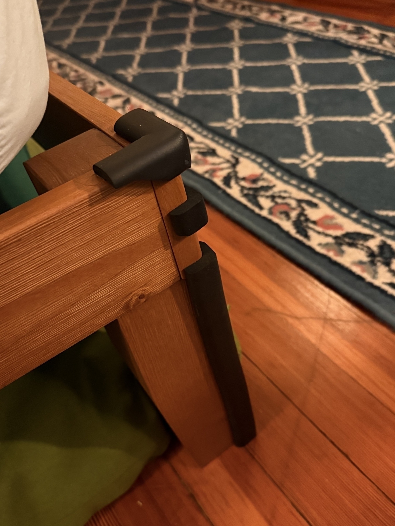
The vector from the spot at pixel <146, 153> to the black padded corner protector seen at <219, 343> has a length of 20.6 centimeters.
Straight-line distance, the spot at pixel <117, 371> to the spot at pixel <98, 305>: 22.2 centimeters.
Compared with the spot at pixel <146, 153>, the spot at pixel <117, 371> is farther from the lens by 25.4 centimeters.
The z-distance from the camera to the black padded corner protector seen at <219, 343> is 52.6 centimeters.
The spot at pixel <98, 305> sits 43.2 centimeters from the camera.
The range from the camera to the spot at pixel <232, 390> is 58.6 centimeters.
